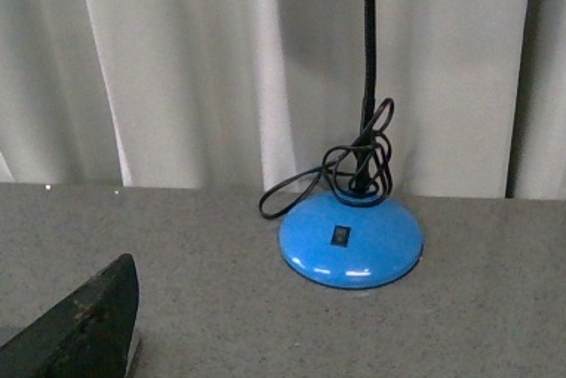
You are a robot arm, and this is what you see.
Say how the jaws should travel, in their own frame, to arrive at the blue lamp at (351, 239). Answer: Right 19 millimeters / down 278 millimeters / forward 343 millimeters.
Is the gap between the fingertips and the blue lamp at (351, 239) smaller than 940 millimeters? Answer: Yes.
